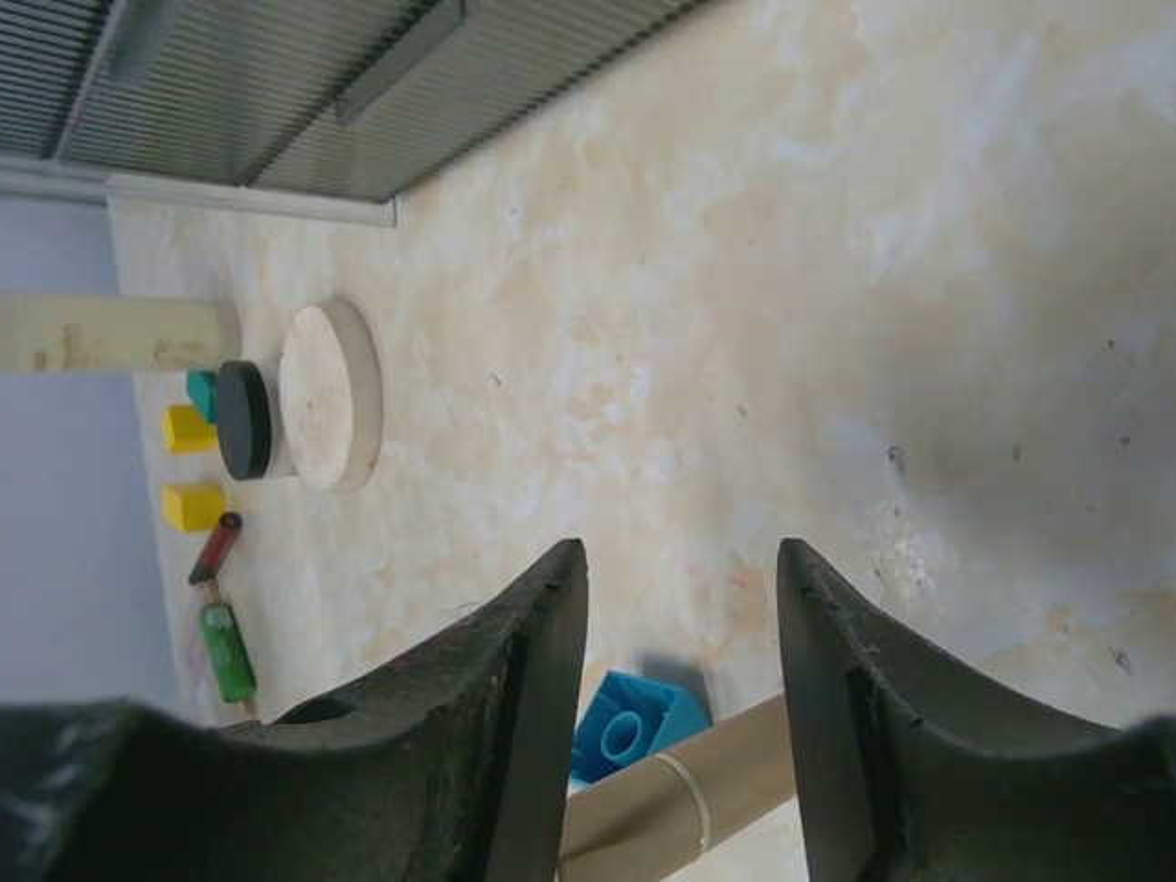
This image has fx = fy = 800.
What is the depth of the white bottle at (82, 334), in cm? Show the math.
Actual size ≈ 3.9 cm
Endpoints: (82, 296), (82, 370)
Size in the image = 370 − 296 = 74 px
Depth = focal length × actual size / size in the image = 800 × 3.9 / 74 = 42.2 cm
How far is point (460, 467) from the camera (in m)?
0.297
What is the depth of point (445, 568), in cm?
31.3
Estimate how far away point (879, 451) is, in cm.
17.1
